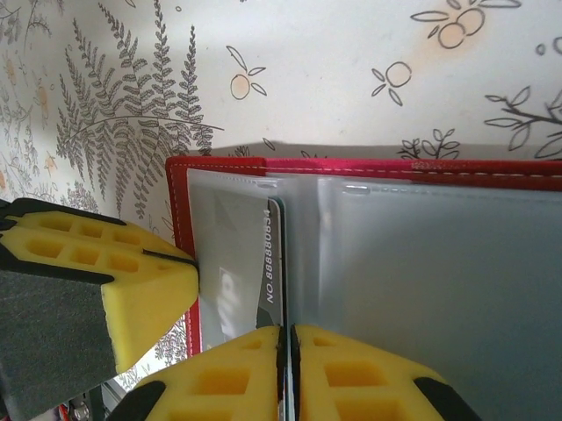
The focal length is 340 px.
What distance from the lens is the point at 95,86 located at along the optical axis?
0.17 m

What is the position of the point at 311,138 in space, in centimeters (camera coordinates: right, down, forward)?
(0.8, -2.1, 9.8)

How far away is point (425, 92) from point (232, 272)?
83 mm

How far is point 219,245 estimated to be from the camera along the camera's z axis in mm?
125

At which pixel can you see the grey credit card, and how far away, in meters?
(268, 263), 0.107 meters

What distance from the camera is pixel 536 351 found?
0.07 metres

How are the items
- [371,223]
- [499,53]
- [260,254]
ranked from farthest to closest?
[260,254]
[371,223]
[499,53]

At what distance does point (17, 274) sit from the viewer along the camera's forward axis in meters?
0.09

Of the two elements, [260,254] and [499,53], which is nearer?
[499,53]

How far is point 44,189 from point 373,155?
0.865 feet

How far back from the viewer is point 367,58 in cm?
8.3

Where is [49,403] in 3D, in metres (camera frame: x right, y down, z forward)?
(-0.074, 0.061, 0.107)

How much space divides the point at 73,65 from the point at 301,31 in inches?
5.93

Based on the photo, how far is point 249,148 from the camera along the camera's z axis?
0.372 ft

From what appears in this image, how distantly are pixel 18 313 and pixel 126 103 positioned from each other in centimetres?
10.0

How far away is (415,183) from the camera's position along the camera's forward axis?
7.9 centimetres

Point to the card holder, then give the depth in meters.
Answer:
(179, 202), 0.139 meters

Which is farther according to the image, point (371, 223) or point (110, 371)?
point (110, 371)

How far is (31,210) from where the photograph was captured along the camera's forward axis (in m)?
0.12
